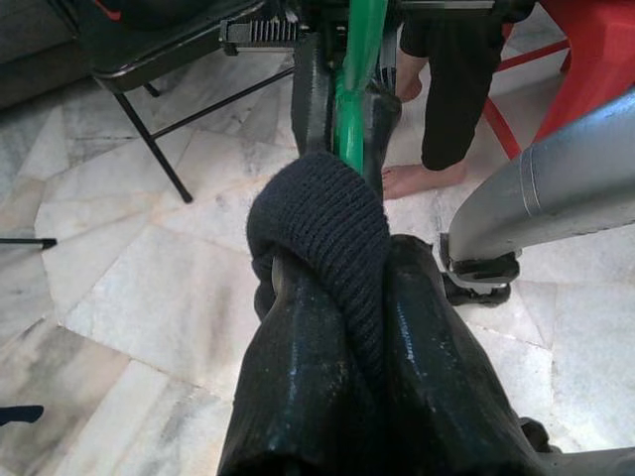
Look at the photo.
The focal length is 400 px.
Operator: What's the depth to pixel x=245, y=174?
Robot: 103.2 cm.
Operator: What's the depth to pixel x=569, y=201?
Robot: 31.7 cm.
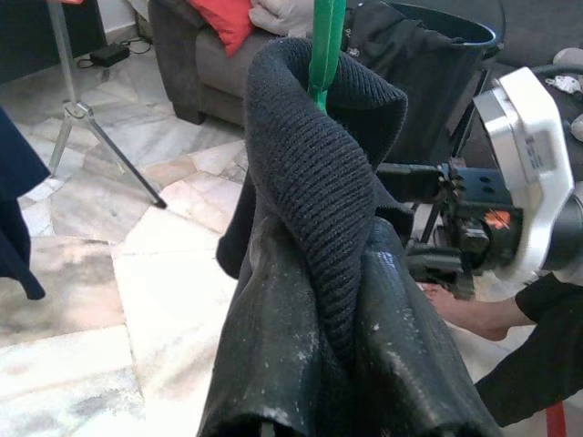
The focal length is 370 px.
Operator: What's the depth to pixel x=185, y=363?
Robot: 82.8 cm.
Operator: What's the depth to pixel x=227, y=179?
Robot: 130.0 cm.
